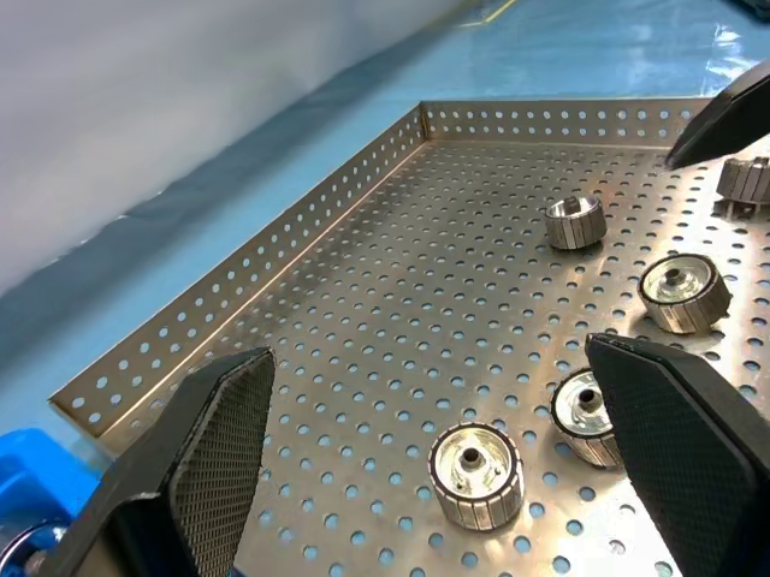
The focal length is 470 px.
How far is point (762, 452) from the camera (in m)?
0.060
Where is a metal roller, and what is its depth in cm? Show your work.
Position in the image: (474, 462)
Endpoints: (475, 423), (475, 529)
Apparent size = 529 − 423 = 106 px
True size ≈ 4.0 cm
Distance from the camera = focal length × true size / apparent size = 470 × 4.0 / 106 = 17.7 cm
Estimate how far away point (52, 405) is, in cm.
24.8
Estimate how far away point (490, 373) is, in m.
0.236
